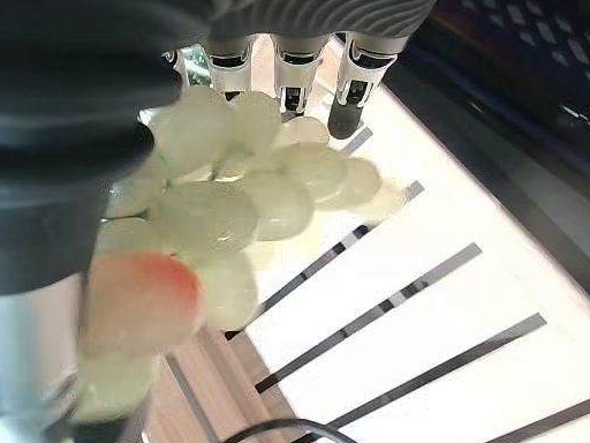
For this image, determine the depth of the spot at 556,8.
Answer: From the viewpoint of this photo, the spot at 556,8 is 13.0 inches away.
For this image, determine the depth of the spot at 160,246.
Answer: From the viewpoint of this photo, the spot at 160,246 is 3.5 inches away.
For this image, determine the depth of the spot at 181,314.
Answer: From the viewpoint of this photo, the spot at 181,314 is 3.2 inches away.
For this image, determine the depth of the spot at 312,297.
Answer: From the viewpoint of this photo, the spot at 312,297 is 16.7 inches away.
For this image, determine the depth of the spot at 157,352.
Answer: From the viewpoint of this photo, the spot at 157,352 is 3.2 inches away.
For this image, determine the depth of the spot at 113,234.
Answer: From the viewpoint of this photo, the spot at 113,234 is 3.3 inches away.
